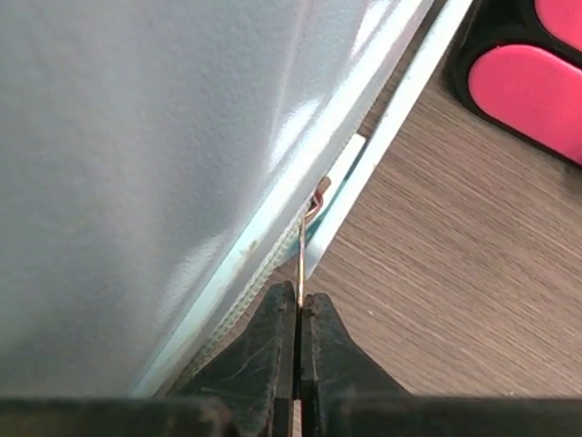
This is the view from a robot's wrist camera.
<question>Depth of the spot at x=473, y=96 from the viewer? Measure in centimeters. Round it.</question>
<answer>About 31 cm.</answer>
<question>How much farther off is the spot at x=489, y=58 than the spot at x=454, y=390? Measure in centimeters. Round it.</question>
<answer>About 4 cm.</answer>
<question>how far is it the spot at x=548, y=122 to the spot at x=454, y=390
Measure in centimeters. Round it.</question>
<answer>About 15 cm.</answer>
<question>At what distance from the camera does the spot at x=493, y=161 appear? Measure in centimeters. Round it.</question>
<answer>About 31 cm.</answer>
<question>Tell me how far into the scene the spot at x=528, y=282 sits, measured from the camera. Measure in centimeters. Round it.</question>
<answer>About 29 cm.</answer>
